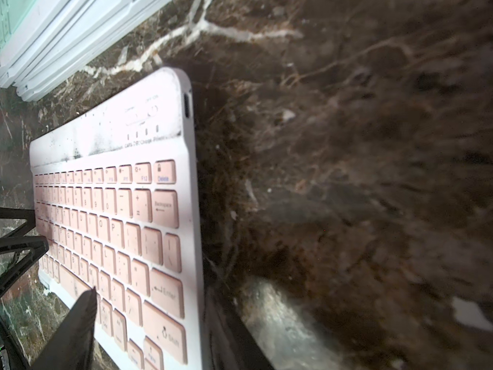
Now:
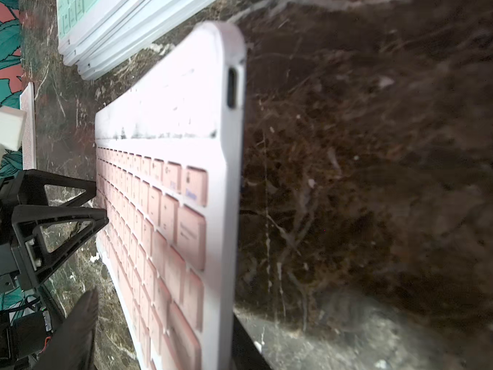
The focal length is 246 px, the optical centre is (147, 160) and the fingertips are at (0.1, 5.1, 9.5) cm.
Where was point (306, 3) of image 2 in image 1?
[216, 33]
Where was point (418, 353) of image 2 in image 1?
out of view
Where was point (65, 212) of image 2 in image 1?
[0, 243]
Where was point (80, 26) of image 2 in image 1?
[8, 48]
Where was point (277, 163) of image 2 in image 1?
[203, 193]
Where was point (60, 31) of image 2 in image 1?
out of view
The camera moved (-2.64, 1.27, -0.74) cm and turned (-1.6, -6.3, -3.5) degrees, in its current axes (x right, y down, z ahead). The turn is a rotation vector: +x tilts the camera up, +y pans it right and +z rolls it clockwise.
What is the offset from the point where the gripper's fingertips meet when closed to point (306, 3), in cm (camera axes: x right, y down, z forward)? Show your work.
Same point in image 1: (216, 33)
Lens distortion: small
With the camera's turn undone = (216, 33) rotated by (1.6, 6.3, 3.5) degrees = (256, 24)
Disparity in x = 256 − 306 = -50 px
Pixels from centre = 256 − 147 = 109 px
Depth = (focal length × move right − pixels from centre × move ahead) / disparity = (246 × (-2.64) − 109 × (-0.74)) / (-50) = (-649.44 − (-80.66)) / (-50) = -568.78 / (-50) = 11.4 cm
Right of the camera ≈ 7.4 cm
Down from the camera ≈ -6.8 cm
From the fingertips = (right, down, depth) − fingertips = (7.4, -6.8, 11.4) − (0.1, 5.1, 9.5) = (7.3, -11.9, 1.9) cm
Would closing now pinch that exact spot? no
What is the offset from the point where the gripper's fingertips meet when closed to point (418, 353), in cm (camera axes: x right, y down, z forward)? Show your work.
Same point in image 1: out of view, so can't triangulate
Estimated depth ≈ 8.7 cm
Right of the camera ≈ 9.6 cm
Down from the camera ≈ 6.4 cm
From the fingertips = (right, down, depth) − fingertips = (9.6, 6.4, 8.7) − (0.1, 5.1, 9.5) = (9.5, 1.3, -0.8) cm
Would closing now pinch that exact spot? no
